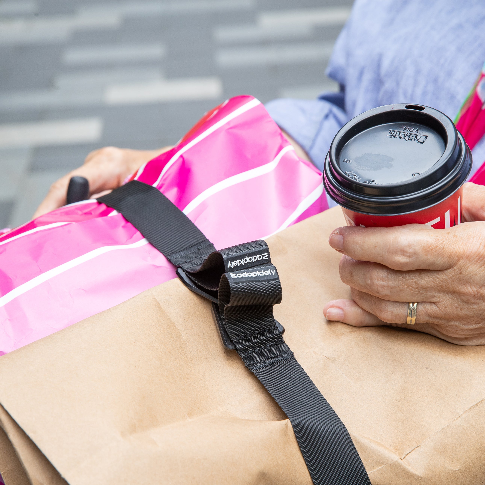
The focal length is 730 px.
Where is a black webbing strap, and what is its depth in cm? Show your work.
Pixel: (160, 224)
Edge pixels: (118, 188), (205, 259)
Apparent span = √((205 - 118)² + (259 - 188)²) = 112 px
Physical span ≈ 8.4 cm
Depth = focal length × physical span / apparent span = 730 × 8.4 / 112 = 54.8 cm
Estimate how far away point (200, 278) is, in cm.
50.0
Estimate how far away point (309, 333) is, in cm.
49.5
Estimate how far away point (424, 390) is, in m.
0.466
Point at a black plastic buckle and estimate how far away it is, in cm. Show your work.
Pixel: (223, 331)
Edge pixels: (216, 326), (281, 334)
Apparent span = √((281 - 216)² + (334 - 326)²) = 65 px
Physical span ≈ 4.3 cm
Depth = focal length × physical span / apparent span = 730 × 4.3 / 65 = 48.3 cm
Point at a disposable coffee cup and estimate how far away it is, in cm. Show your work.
Pixel: (399, 168)
Edge pixels: (323, 171), (470, 167)
Apparent span = √((470 - 323)² + (171 - 167)²) = 147 px
Physical span ≈ 9.3 cm
Depth = focal length × physical span / apparent span = 730 × 9.3 / 147 = 46.2 cm
